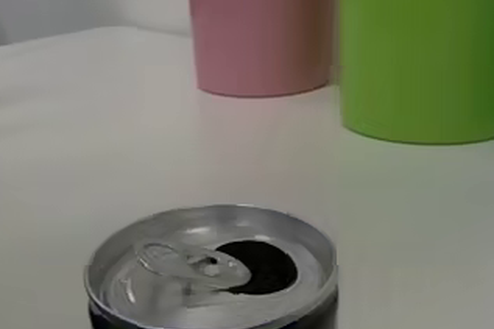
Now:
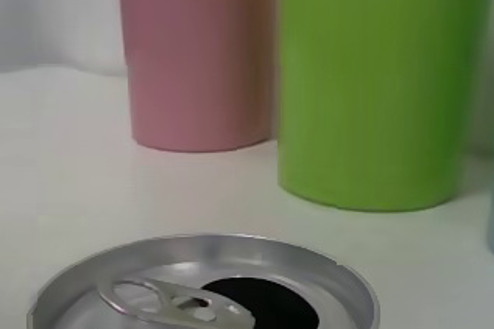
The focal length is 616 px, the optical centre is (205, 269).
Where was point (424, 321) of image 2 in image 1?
[479, 237]
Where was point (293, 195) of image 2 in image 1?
[354, 133]
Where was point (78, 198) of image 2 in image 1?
[151, 139]
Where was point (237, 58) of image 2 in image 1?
[299, 4]
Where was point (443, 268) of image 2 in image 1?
out of view
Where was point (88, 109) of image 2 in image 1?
[152, 62]
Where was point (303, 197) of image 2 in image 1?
[363, 134]
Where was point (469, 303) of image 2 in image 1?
out of view
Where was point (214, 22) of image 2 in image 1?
out of view
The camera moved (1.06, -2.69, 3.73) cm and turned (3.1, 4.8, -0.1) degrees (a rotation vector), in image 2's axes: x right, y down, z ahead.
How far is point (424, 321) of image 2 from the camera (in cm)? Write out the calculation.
Match in image 1: (479, 237)
Lens distortion: small
Corrected for the turn = (479, 237) rotated by (-3.1, -4.8, 0.1) degrees = (419, 271)
Shift in y = 271 - 321 = -50 px
Pixels from centre = 271 - 269 = 2 px
Depth = (focal length * move down - pixels from centre * move ahead) / shift = (616 * (-2.69) - 2 * 3.73) / (-50) = (-1657.04 - 7.46) / (-50) = -1664.5 / (-50) = 33.3 cm
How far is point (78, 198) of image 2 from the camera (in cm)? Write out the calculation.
Match in image 1: (151, 139)
Lens distortion: small
Corrected for the turn = (151, 139) rotated by (-3.1, -4.8, 0.1) degrees = (99, 172)
Shift in y = 172 - 198 = -26 px
Pixels from centre = 172 - 269 = -97 px
Depth = (focal length * move down - pixels from centre * move ahead) / shift = (616 * (-2.69) - (-97) * 3.73) / (-26) = (-1657.04 - (-361.81)) / (-26) = -1295.23 / (-26) = 49.8 cm
